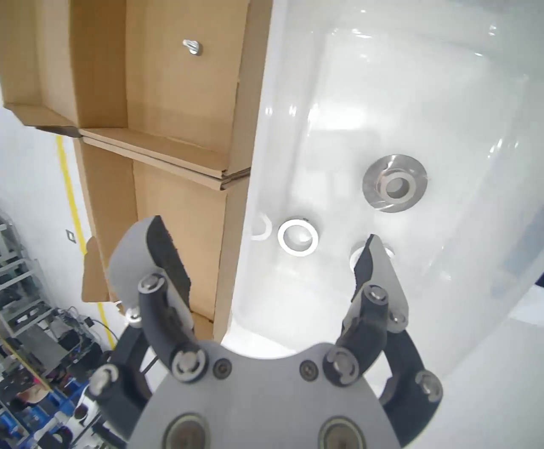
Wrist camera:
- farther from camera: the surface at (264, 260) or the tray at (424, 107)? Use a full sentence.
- Of the pair the surface at (264, 260) and the tray at (424, 107), the one farther out is the surface at (264, 260).
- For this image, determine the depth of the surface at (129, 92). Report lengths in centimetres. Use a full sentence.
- The estimated depth of the surface at (129, 92) from the camera is 26.4 centimetres.
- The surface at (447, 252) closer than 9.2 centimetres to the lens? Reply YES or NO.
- NO.
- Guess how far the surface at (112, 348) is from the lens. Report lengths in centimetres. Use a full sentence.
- The estimated depth of the surface at (112, 348) from the camera is 270.1 centimetres.
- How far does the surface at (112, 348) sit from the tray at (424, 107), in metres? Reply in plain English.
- Straight-line distance, the tray at (424, 107) to the surface at (112, 348): 3.852 metres.
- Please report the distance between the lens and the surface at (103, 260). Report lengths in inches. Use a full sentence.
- From the viewpoint of this photo, the surface at (103, 260) is 13.4 inches away.
